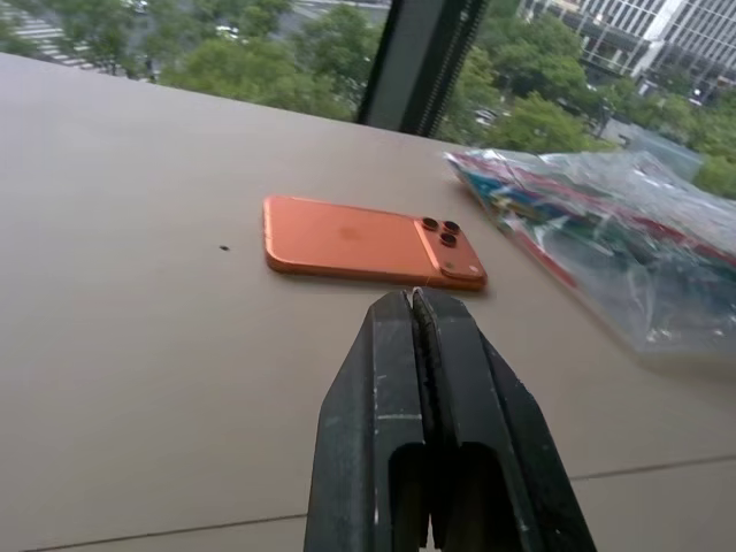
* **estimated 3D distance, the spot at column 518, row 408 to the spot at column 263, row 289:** 21.0 cm
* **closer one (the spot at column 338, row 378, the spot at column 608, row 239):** The spot at column 338, row 378
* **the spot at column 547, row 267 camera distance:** 37.1 cm
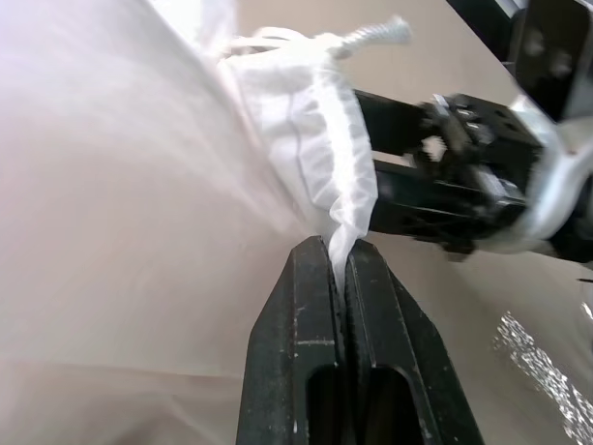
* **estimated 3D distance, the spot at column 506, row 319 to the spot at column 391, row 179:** 15.0 cm
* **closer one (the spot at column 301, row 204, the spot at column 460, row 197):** The spot at column 301, row 204
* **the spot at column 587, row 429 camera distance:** 20.6 cm
